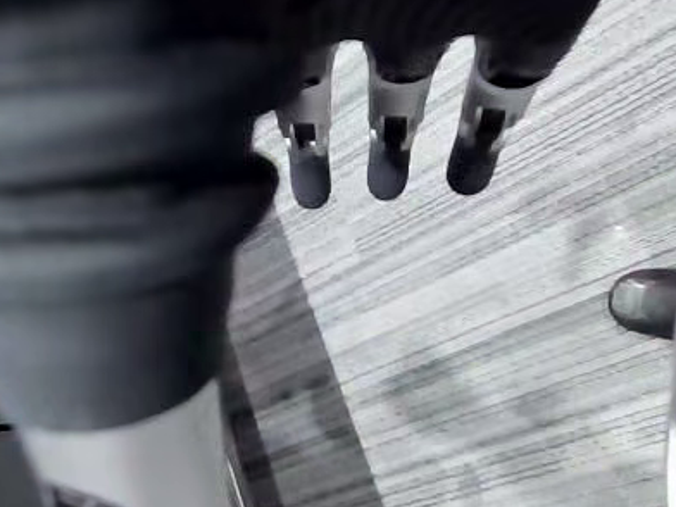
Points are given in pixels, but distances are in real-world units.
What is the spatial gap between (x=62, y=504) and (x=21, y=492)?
311 mm

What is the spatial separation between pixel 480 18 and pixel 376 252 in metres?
0.534

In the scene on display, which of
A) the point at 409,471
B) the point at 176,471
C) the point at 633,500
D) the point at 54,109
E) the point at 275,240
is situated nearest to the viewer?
the point at 54,109

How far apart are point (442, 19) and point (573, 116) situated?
0.505 meters

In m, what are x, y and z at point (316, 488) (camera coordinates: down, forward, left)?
(0.291, 0.632, 0.026)

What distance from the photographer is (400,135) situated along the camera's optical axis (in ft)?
0.559

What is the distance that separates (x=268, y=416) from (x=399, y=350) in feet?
0.671

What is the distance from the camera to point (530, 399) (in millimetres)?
527

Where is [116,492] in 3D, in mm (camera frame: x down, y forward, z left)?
(31, 66, 28)

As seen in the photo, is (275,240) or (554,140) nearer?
(554,140)

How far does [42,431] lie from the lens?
6.3 centimetres

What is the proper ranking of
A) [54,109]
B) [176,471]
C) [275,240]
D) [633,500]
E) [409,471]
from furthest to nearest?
[275,240] → [409,471] → [633,500] → [176,471] → [54,109]

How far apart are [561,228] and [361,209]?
8.75 inches

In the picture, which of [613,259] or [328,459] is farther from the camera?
[328,459]

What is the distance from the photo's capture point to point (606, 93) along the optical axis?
0.509 metres

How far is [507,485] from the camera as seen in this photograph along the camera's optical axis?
0.533 m

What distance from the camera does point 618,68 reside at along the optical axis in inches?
19.90

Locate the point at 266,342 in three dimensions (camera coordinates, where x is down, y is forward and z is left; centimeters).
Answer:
(11.7, 67.5, 9.2)

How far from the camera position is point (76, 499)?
66mm

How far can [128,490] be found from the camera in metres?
0.066

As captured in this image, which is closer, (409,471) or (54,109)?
(54,109)

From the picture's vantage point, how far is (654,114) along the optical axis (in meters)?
0.487

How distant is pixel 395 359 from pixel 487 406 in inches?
4.36
